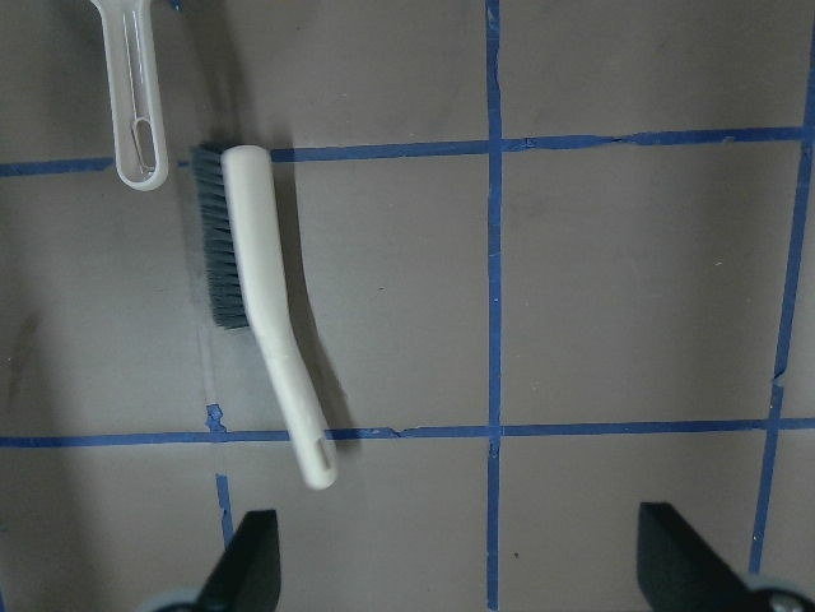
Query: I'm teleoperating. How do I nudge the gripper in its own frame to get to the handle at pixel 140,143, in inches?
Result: Left: 9 inches / up: 6 inches / forward: 12 inches.
